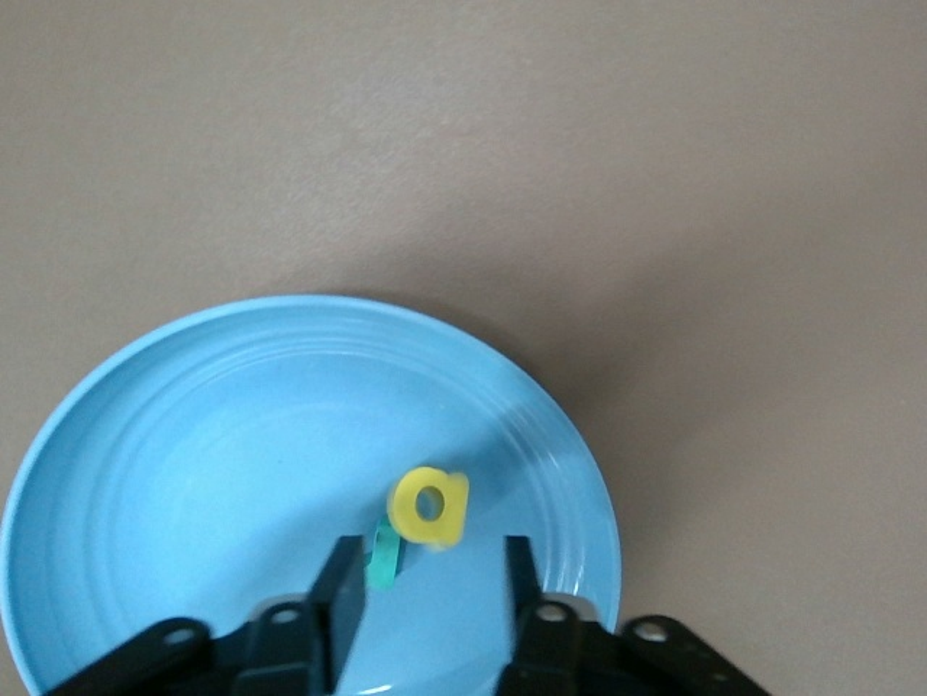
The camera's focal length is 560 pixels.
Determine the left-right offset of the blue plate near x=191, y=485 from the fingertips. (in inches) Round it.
3 inches to the left, approximately.
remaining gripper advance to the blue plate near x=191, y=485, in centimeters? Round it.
I'd say 3 centimeters.
